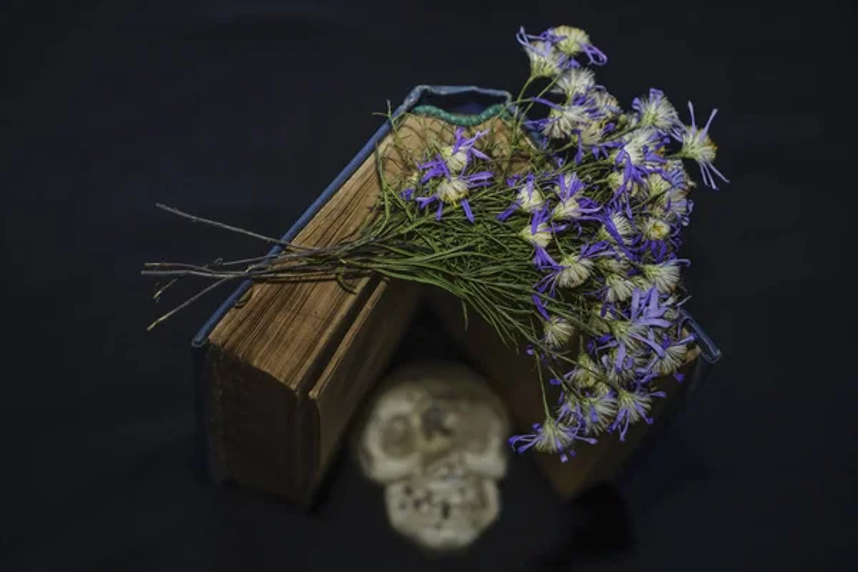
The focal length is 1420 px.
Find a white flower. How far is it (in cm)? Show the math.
Location: (699, 148)
Endpoints: (688, 102), (715, 188)
Apparent span = sqrt((715 - 688)**2 + (188 - 102)**2) = 90 px
Physical span ~ 3.9 cm
Depth = focal length * physical span / apparent span = 1420 * 3.9 / 90 = 61.5 cm
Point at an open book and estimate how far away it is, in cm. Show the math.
Location: (352, 335)
Endpoints: (206, 468), (506, 133)
Apparent span = sqrt((506 - 206)**2 + (468 - 133)**2) = 450 px
Physical span ~ 19.8 cm
Depth = focal length * physical span / apparent span = 1420 * 19.8 / 450 = 62.5 cm
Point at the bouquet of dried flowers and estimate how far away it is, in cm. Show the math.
Location: (544, 236)
Endpoints: (196, 219), (677, 245)
Apparent span = sqrt((677 - 196)**2 + (245 - 219)**2) = 482 px
Physical span ~ 20.0 cm
Depth = focal length * physical span / apparent span = 1420 * 20.0 / 482 = 58.9 cm
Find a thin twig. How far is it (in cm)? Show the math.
Location: (232, 228)
Endpoints: (156, 206), (316, 249)
Apparent span = sqrt((316 - 156)**2 + (249 - 206)**2) = 166 px
Physical span ~ 7.0 cm
Depth = focal length * physical span / apparent span = 1420 * 7.0 / 166 = 59.9 cm
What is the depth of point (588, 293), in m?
0.583
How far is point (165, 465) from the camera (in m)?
0.699
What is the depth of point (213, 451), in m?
0.669
